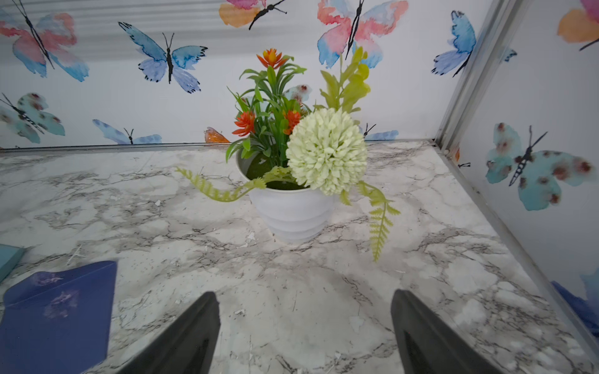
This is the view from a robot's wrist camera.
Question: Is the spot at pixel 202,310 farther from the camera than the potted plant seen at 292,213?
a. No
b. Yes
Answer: a

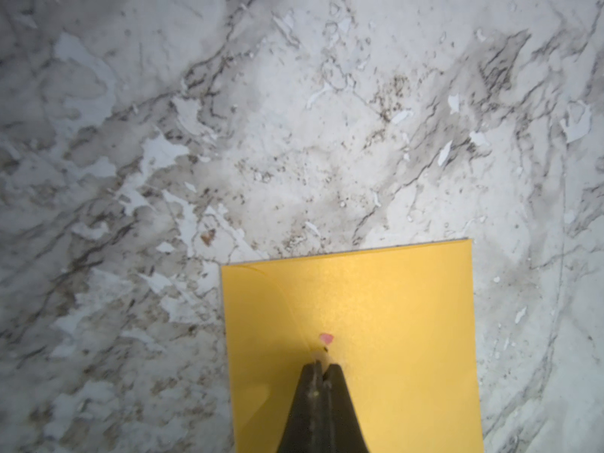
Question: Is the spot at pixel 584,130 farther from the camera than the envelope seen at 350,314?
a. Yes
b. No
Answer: a

